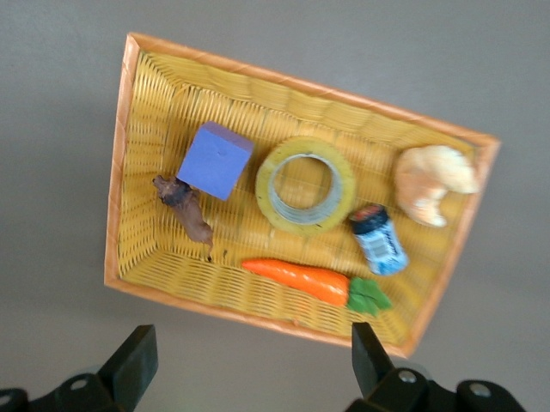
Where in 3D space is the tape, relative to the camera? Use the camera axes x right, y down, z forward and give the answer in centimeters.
(4.9, 1.4, 39.4)
